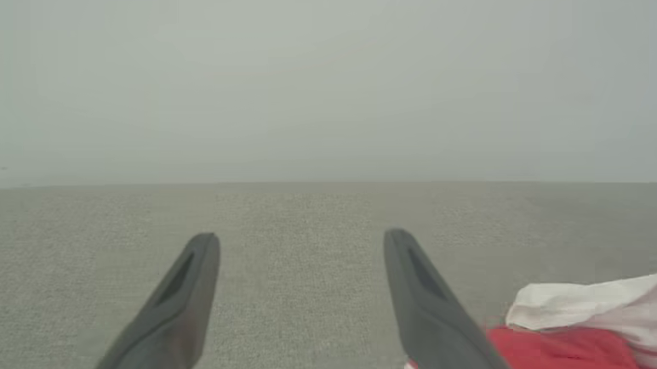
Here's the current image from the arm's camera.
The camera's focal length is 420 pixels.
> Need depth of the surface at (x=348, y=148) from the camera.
657 mm
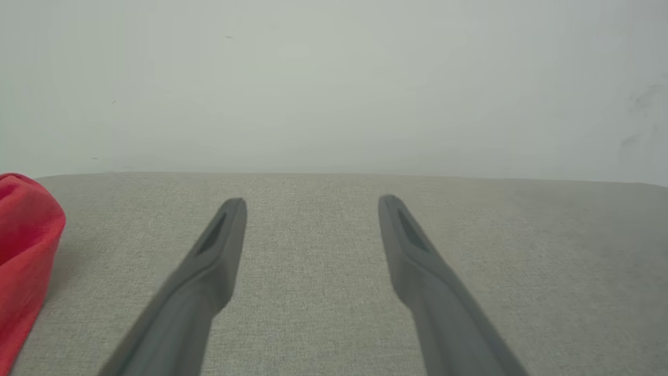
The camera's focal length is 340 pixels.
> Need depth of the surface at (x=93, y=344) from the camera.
220 mm
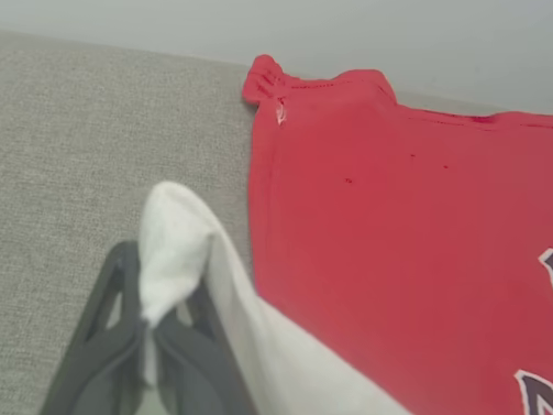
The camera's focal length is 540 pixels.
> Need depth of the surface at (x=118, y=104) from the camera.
311 mm
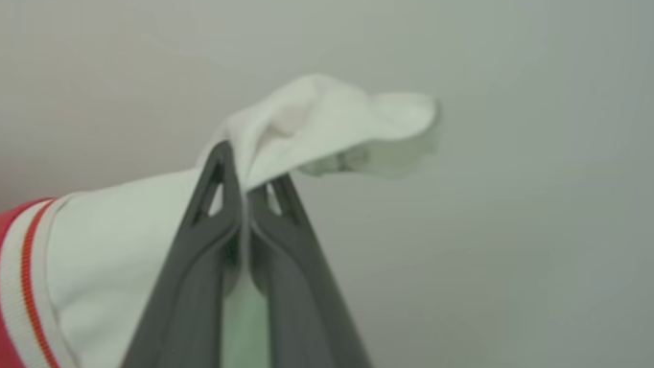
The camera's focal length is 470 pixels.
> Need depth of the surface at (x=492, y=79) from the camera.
265 mm
